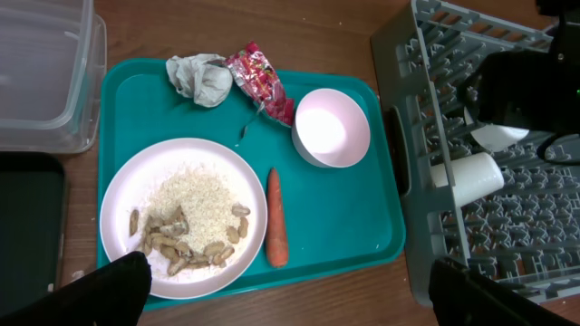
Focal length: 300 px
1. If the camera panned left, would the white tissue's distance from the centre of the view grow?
No.
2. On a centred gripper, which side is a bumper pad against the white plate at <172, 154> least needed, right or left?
Right.
